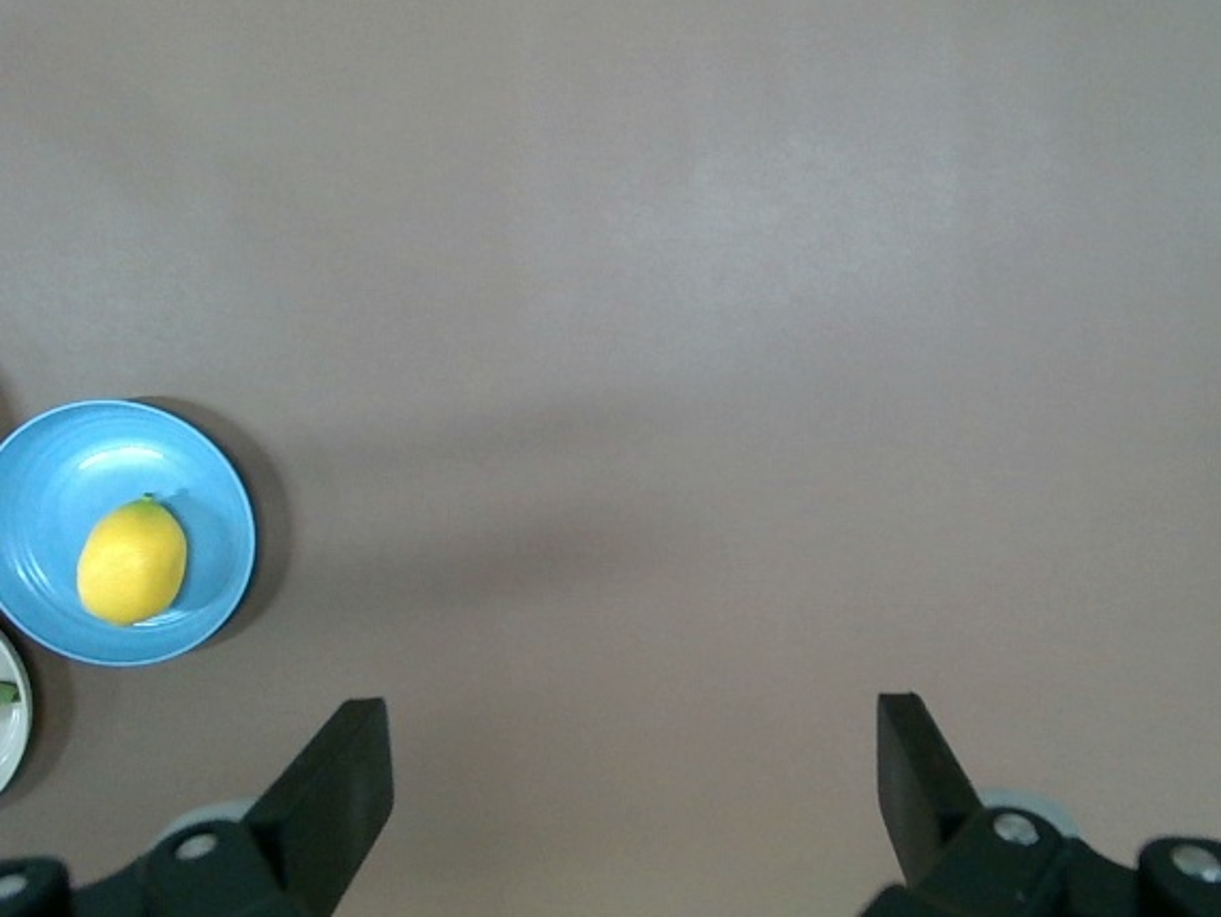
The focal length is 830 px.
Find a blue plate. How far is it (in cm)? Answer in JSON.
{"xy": [82, 457], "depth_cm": 60.7}
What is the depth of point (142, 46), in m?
0.585
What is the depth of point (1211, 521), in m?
0.650
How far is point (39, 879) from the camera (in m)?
0.096
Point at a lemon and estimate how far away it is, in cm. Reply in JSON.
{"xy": [131, 568], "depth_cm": 56.6}
